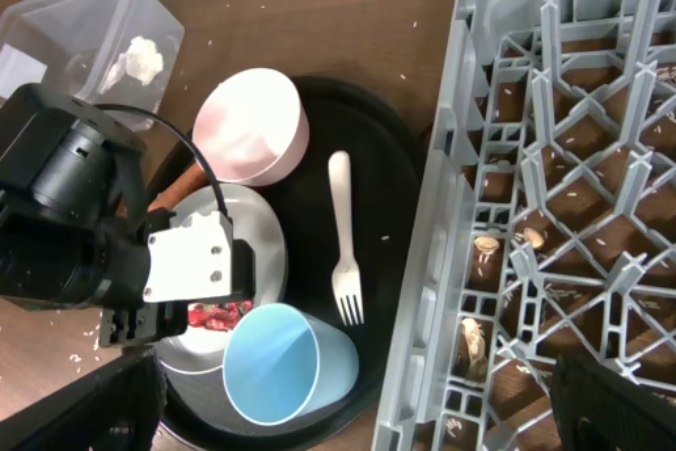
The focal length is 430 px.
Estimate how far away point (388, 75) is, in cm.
42.4
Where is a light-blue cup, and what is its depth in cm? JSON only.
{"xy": [290, 371], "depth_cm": 33.6}
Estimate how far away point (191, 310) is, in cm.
39.9
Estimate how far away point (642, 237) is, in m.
0.280
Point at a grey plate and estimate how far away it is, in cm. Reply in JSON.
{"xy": [190, 352], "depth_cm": 40.8}
